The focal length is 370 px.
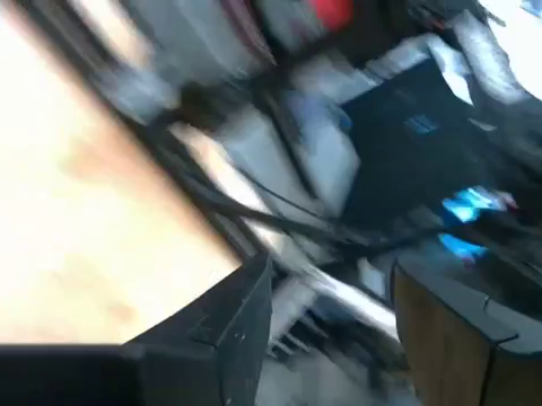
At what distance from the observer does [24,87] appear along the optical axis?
1.395 feet

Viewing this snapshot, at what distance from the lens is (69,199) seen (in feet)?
1.40

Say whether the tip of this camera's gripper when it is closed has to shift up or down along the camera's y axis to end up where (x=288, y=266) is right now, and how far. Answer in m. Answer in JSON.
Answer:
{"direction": "down", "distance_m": 0.103}

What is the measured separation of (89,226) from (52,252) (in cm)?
5.4

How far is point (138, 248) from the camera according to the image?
48.6 cm

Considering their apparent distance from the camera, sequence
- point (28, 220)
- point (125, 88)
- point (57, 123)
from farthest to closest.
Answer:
point (125, 88), point (57, 123), point (28, 220)

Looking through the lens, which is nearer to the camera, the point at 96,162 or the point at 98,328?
the point at 98,328

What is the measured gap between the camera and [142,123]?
0.54 meters

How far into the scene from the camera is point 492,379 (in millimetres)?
57

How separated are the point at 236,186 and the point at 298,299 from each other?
9.82 inches

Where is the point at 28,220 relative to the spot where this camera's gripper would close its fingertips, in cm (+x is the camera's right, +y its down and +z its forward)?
(-25.7, -0.3, 27.2)

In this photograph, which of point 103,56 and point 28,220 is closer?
point 28,220

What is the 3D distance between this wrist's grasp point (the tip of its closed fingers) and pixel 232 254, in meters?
0.56

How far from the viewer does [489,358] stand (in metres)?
0.06

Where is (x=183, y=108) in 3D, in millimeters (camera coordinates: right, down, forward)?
(-119, -130, 516)

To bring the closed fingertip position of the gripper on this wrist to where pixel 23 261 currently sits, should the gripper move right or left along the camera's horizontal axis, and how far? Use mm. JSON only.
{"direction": "left", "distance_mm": 252}

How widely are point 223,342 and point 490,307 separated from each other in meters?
0.05

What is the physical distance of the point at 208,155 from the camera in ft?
2.23

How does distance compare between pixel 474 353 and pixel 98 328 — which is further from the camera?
pixel 98 328

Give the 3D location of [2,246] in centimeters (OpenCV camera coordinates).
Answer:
(-24.3, 4.0, 35.3)

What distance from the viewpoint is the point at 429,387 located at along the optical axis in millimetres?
79

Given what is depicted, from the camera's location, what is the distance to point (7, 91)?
407mm

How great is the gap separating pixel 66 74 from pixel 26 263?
0.808 ft

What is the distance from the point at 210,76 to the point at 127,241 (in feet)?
0.78

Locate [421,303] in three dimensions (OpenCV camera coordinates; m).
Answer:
(0.035, 0.023, 0.081)

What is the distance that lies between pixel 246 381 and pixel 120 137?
1.663 feet

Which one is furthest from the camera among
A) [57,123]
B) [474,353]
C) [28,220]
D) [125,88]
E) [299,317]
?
[299,317]
